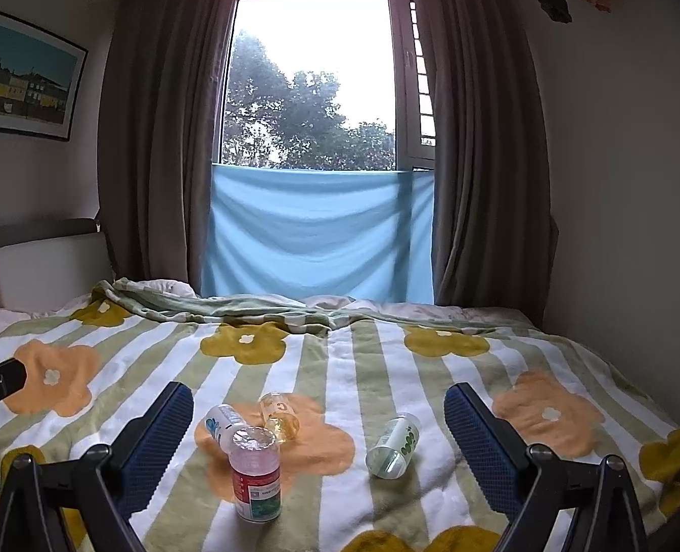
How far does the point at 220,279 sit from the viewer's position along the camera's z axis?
1.30 metres

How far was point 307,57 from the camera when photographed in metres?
1.18

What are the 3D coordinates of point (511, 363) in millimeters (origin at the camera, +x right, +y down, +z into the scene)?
(410, 200, 644)

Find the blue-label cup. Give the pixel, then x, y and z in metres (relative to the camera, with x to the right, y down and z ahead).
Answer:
(221, 420), at (-0.167, 0.205, 0.390)

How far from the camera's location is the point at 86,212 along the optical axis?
1046 millimetres

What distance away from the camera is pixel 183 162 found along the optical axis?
109.9 centimetres

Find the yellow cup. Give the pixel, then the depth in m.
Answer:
(280, 415), 0.459 m

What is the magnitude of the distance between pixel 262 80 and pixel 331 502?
1.51 meters

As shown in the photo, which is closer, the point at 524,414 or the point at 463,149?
the point at 524,414

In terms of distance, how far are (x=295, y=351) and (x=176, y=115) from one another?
1.06 metres

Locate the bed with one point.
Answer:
(467, 357)

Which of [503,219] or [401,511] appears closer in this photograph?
[401,511]

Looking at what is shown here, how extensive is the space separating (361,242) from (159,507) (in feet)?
3.99

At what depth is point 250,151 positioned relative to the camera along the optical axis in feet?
4.15

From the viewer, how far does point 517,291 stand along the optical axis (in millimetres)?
1258

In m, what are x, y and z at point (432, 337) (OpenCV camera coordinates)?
(0.246, 0.159, 0.795)

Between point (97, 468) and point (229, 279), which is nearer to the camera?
point (97, 468)

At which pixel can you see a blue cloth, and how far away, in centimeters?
(316, 231), 131.8 centimeters

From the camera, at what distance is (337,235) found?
52.45 inches

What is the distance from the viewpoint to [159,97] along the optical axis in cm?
102.7

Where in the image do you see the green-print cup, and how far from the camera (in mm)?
(393, 445), 369 mm

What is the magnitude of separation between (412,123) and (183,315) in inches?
46.16
